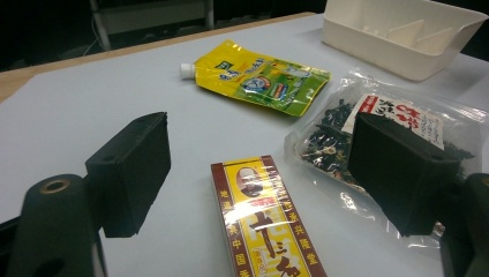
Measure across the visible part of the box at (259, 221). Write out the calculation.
Physical span ~ 5.9 cm
Edge pixels: (225, 229), (298, 213)
Span in pixels = sqrt((298 - 225)**2 + (229 - 213)**2) = 75 px
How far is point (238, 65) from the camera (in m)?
0.415
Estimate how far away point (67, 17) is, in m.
1.721
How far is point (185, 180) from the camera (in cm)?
24.3
